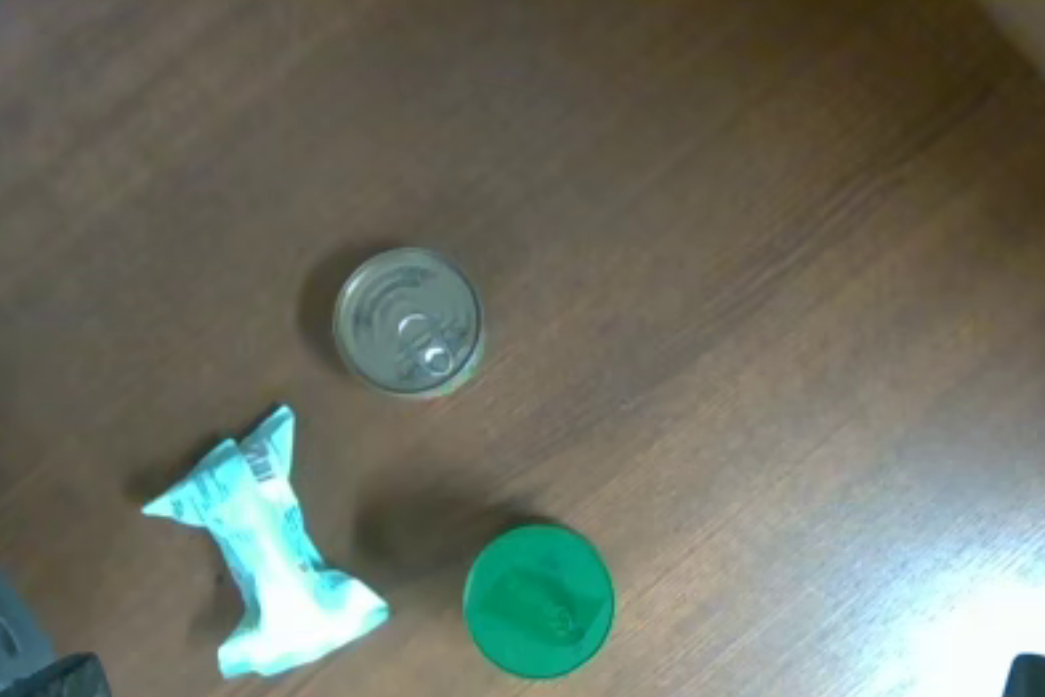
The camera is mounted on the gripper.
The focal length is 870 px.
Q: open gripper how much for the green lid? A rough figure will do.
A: about 64 mm
